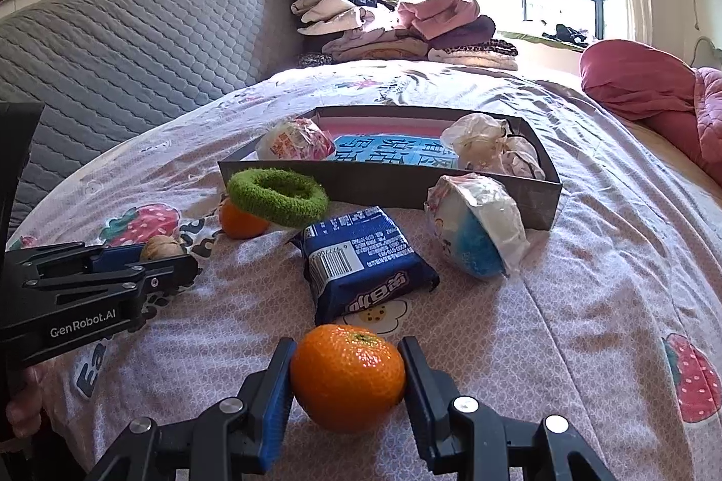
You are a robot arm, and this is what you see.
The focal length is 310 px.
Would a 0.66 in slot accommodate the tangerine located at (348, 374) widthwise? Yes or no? No
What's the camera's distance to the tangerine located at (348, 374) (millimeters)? 90 mm
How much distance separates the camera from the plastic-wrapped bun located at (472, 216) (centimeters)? 13.9 cm
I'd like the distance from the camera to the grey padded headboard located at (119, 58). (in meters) 0.525 m
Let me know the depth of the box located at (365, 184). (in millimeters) 232 mm
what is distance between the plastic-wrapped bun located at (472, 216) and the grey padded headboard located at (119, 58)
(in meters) 0.950 m
